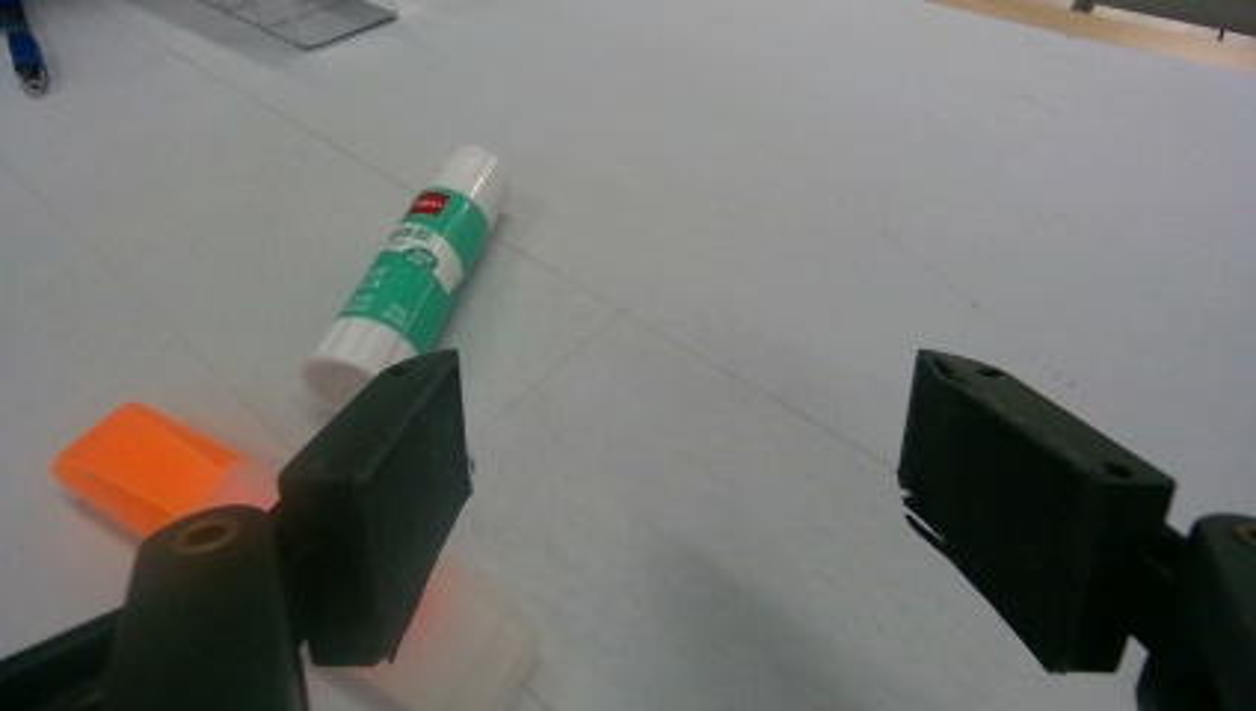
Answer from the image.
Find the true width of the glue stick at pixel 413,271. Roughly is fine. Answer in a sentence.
The span of the glue stick at pixel 413,271 from edge to edge is 23 mm.
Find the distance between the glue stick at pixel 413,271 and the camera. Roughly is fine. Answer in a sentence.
From the viewpoint of this photo, the glue stick at pixel 413,271 is 173 mm away.
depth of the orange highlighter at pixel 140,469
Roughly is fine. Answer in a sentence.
The depth of the orange highlighter at pixel 140,469 is 144 mm.
